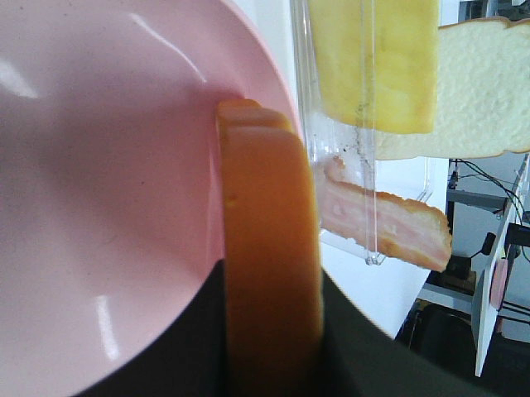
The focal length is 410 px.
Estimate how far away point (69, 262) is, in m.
0.15
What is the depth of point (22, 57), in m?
0.12
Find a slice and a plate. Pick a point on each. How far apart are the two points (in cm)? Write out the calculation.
Slice: pixel (273, 270), depth ≈ 7.9 cm
Plate: pixel (113, 84), depth ≈ 15.0 cm
Gap across the image ≈ 7.7 cm
Depth gap = 15.0 − 7.9 = 7.1 cm
Straight-line distance = √(gap across the image² + depth gap²) = √(7.7² + 7.1²) = 10.5 cm
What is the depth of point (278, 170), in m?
0.09
